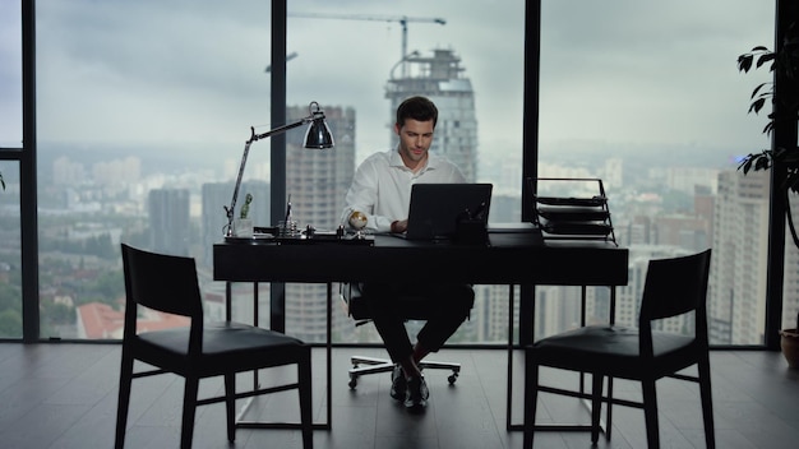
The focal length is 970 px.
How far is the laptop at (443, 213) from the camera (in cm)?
356.8
